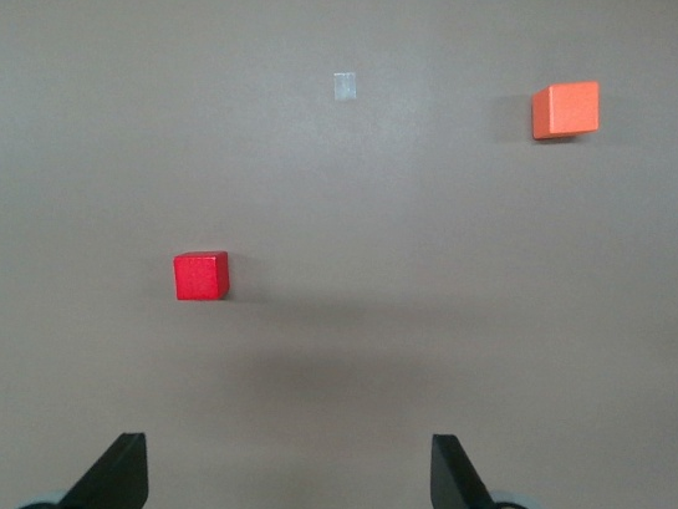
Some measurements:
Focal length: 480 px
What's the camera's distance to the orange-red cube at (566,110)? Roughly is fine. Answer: roughly 51 cm
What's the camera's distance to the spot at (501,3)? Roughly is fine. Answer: roughly 54 cm
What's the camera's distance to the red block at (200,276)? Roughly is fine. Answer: roughly 53 cm
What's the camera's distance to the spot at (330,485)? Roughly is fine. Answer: roughly 61 cm
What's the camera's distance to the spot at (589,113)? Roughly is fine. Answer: roughly 51 cm
